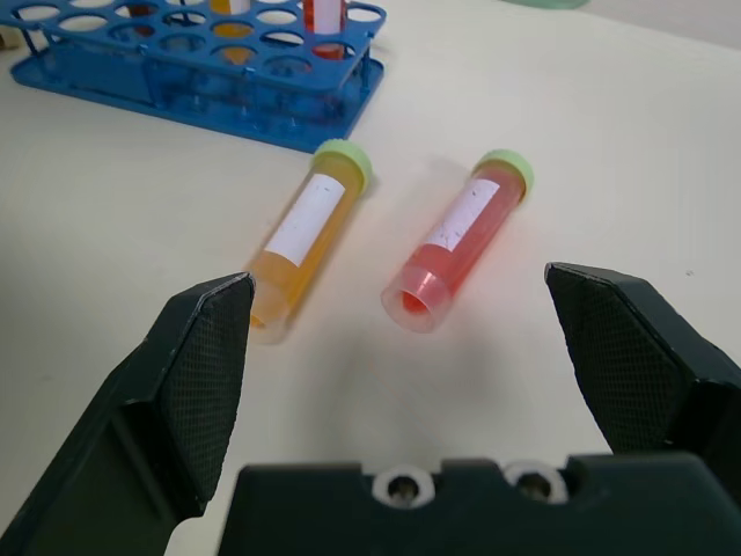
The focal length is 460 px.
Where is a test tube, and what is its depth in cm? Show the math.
Location: (418, 298)
Opposite edges: (437, 223), (480, 255)
Apparent size = √((480 − 437)² + (255 − 223)²) = 54 px
True size ≈ 2.4 cm
Depth = focal length × true size / apparent size = 460 × 2.4 / 54 = 20.4 cm
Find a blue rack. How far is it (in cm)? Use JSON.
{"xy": [160, 58], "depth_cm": 27.0}
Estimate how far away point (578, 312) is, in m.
0.092
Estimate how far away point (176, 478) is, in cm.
6.7
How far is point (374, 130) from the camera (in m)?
0.297
